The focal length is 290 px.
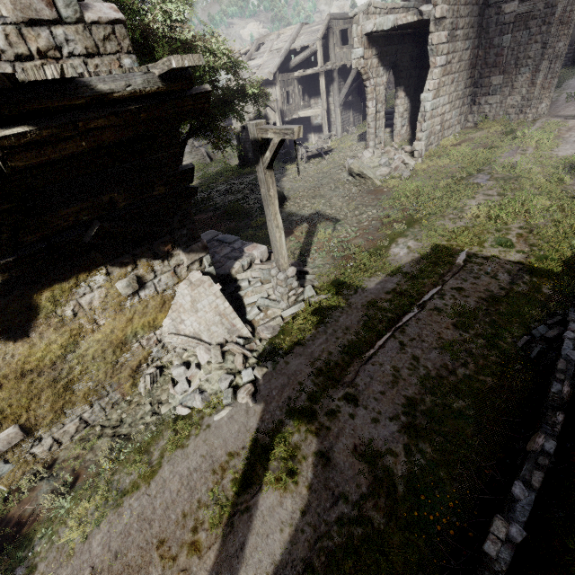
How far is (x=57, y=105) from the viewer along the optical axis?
333cm

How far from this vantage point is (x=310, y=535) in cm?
420

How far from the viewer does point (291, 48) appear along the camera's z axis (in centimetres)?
2191

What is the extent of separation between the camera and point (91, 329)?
612 cm

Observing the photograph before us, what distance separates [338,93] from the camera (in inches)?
957

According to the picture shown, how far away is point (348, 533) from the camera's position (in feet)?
13.6

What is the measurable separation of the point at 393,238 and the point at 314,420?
691 centimetres

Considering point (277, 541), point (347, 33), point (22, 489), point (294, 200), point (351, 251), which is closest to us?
point (277, 541)

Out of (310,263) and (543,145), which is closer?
(310,263)

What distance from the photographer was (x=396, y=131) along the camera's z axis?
719 inches

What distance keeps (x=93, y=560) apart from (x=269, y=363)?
14.2 feet

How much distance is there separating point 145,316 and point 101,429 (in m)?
2.73

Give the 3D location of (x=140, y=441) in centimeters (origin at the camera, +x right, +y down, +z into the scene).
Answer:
(-317, 332, 620)

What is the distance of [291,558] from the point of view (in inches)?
160

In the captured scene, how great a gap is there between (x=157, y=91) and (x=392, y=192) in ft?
36.4

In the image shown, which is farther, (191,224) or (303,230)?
(303,230)

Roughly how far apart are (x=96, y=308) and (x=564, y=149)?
1754 cm

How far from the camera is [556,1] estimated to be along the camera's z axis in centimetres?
1288

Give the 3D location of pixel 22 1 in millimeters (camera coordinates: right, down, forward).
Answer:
(-3834, -4133, 4152)

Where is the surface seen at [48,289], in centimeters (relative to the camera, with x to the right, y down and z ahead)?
(-447, 4, 539)

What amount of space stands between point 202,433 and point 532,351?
6.82 meters

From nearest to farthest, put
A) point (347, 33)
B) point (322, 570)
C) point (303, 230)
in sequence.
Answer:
point (322, 570) → point (303, 230) → point (347, 33)

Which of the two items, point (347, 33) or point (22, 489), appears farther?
point (347, 33)
